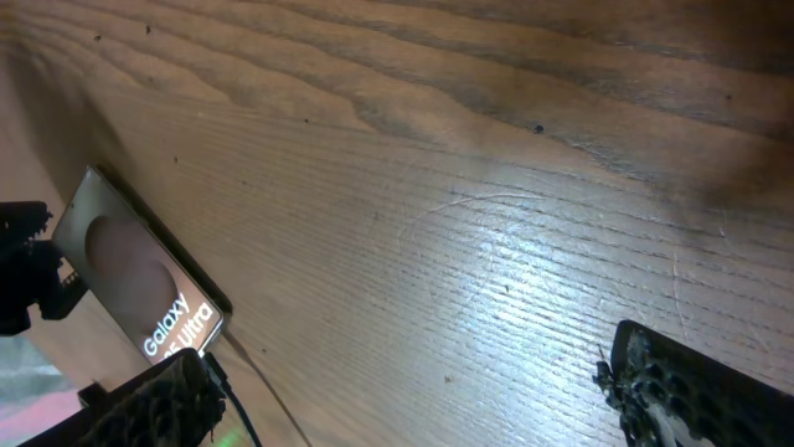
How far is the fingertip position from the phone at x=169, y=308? 24.9 cm
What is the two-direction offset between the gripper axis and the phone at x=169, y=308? left by 16.0 cm, down by 10.3 cm
